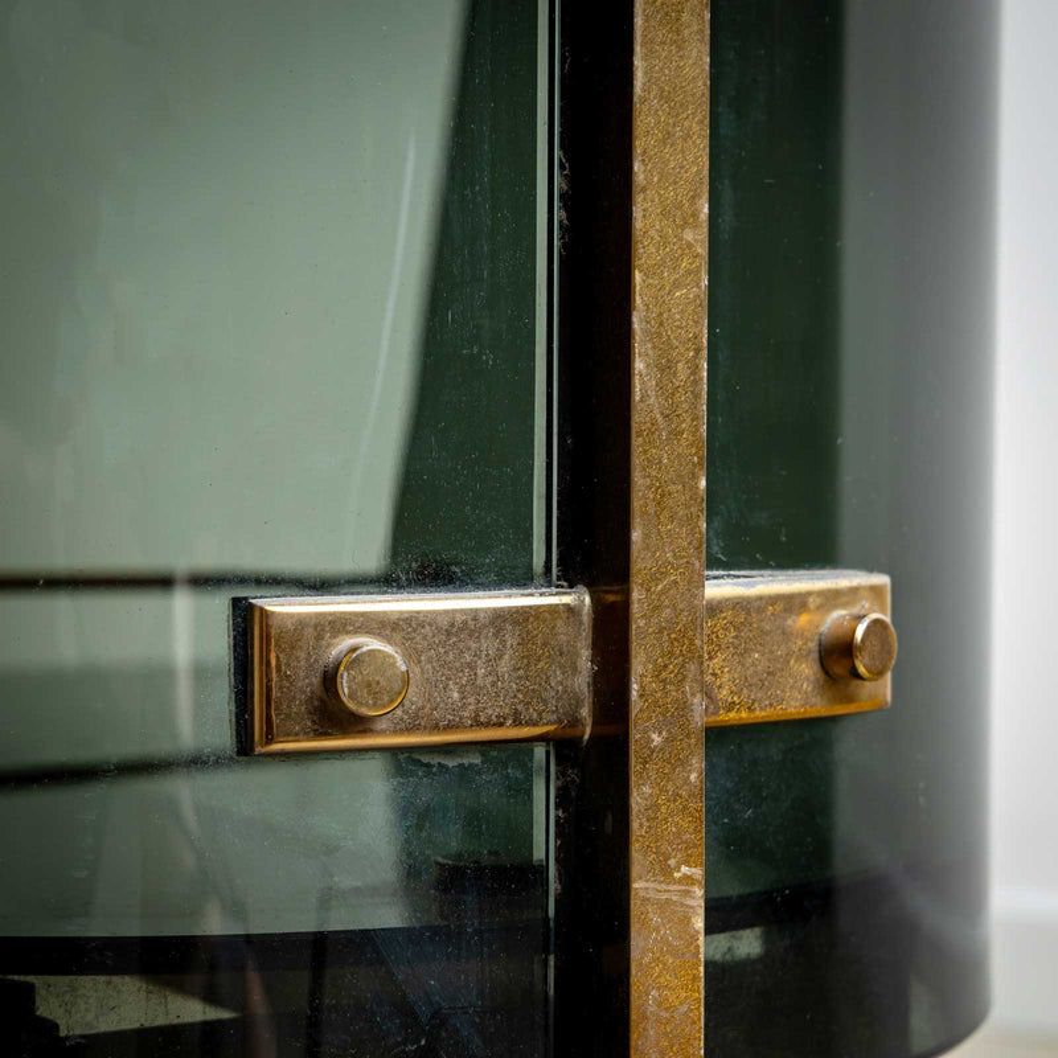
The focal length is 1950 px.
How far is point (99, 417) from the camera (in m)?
0.418
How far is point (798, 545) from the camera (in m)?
0.491
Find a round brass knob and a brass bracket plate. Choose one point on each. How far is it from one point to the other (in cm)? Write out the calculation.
Round brass knob: pixel (370, 677), depth ≈ 42.7 cm
Brass bracket plate: pixel (417, 671), depth ≈ 43.5 cm
Gap across the image ≈ 1.0 cm
Depth gap = 43.5 - 42.7 = 0.8 cm
Total distance = √(gap across the image² + depth gap²) = √(1.0² + 0.8²) = 1.3 cm
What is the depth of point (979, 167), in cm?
53.7
